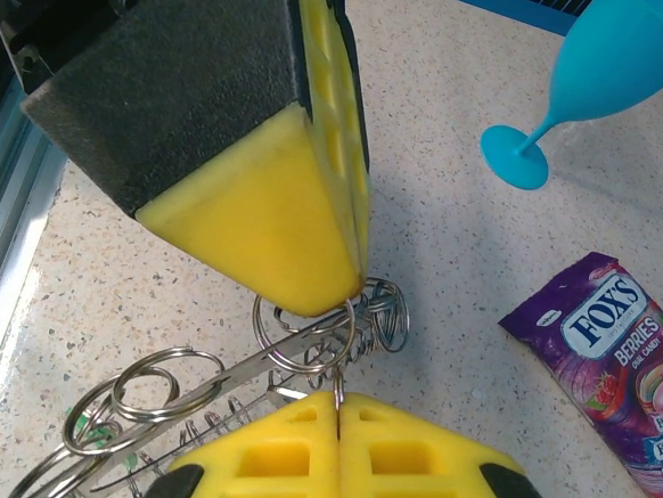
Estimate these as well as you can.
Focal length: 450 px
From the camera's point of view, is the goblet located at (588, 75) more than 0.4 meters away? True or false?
False

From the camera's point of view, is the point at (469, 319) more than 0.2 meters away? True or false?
True

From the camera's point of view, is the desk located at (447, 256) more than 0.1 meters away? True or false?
True

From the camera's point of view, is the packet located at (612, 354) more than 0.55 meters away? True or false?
False

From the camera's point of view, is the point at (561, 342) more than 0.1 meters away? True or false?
True

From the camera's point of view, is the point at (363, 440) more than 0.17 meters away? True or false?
False

